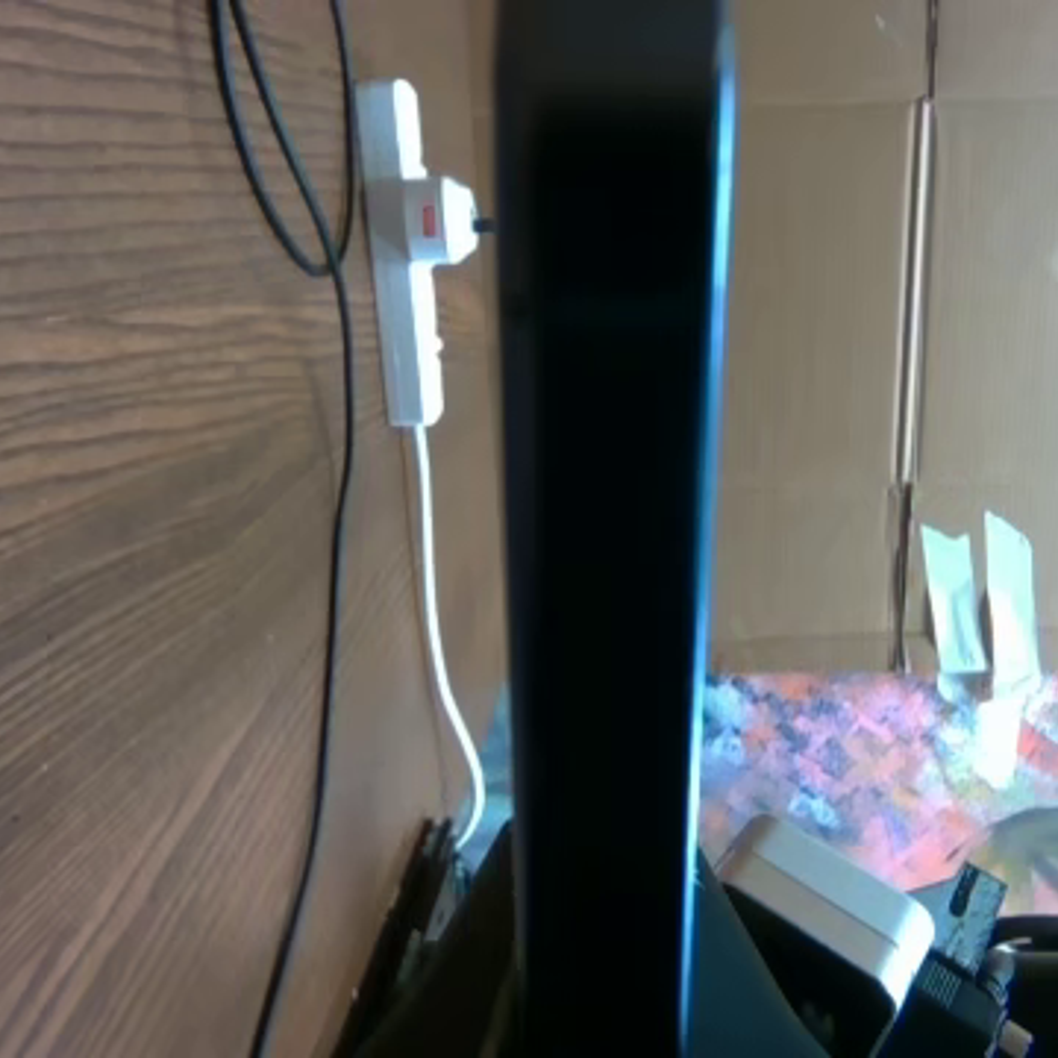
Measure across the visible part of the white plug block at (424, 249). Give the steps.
Actual span ~ 20.0 cm
Opposite edges: (406, 84), (442, 408)
Apparent span = sqrt((442 - 406)**2 + (408 - 84)**2) = 326 px
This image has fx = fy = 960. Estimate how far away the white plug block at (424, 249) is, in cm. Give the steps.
Distance = focal length * actual span / apparent span = 960 * 20.0 / 326 = 58.9 cm
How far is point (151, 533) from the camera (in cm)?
31.3
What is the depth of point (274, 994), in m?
0.403
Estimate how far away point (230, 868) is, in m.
0.368
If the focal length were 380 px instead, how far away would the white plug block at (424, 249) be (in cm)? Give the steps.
Distance = focal length * actual span / apparent span = 380 * 20.0 / 326 = 23.3 cm
